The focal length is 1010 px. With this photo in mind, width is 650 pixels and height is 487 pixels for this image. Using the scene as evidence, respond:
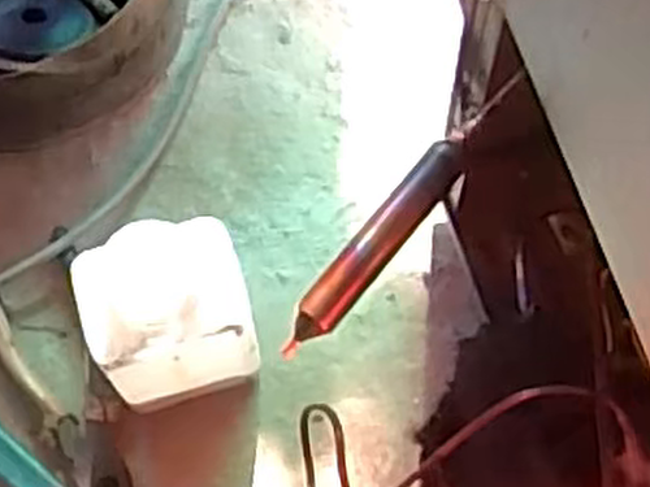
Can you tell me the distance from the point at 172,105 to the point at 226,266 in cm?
21.0

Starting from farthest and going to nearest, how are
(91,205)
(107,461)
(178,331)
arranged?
(91,205) → (107,461) → (178,331)

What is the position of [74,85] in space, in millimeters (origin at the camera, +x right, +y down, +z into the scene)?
(-149, -94, 603)

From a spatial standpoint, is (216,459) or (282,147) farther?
(282,147)

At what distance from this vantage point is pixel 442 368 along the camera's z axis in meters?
0.60

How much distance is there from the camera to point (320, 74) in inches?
26.87

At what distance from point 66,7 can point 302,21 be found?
0.16 meters

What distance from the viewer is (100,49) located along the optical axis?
0.60 meters

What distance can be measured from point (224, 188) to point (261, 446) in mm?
169

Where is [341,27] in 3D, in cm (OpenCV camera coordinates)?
(1.1, -14.8, 70.1)

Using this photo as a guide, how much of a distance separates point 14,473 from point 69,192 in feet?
0.58

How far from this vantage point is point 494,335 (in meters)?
0.58

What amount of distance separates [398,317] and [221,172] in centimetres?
15.0

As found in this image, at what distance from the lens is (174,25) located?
683mm

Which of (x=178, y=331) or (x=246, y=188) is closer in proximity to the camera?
(x=178, y=331)

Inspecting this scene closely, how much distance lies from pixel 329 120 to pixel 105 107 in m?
0.15

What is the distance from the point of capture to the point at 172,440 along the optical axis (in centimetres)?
58.8

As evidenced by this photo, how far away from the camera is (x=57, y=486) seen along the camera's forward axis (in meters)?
0.57

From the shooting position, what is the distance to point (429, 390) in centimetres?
59.7

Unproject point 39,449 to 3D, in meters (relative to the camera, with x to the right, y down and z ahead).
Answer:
(-0.165, 0.120, 0.580)

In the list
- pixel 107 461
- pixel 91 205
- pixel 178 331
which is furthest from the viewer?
pixel 91 205

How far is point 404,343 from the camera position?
24.10 inches
